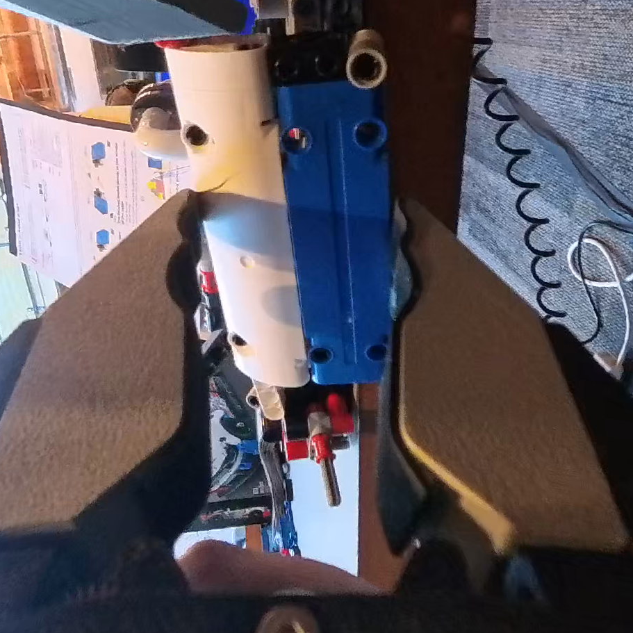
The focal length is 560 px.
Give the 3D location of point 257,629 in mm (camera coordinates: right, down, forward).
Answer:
(-6, 28, 55)

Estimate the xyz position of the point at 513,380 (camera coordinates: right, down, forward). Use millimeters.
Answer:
(28, 8, 84)

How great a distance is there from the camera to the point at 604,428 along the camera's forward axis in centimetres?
7.8

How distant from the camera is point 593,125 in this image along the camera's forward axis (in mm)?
1091

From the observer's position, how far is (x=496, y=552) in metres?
0.067

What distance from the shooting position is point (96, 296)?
0.313 ft

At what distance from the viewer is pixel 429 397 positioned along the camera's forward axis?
81 millimetres

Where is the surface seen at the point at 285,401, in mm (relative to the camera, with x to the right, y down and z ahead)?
(-11, 28, 199)

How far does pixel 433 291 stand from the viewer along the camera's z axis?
0.326ft

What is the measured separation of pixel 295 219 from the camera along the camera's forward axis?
5.20 inches

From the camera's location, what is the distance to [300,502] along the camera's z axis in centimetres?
43.3

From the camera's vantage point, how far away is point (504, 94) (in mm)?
1401
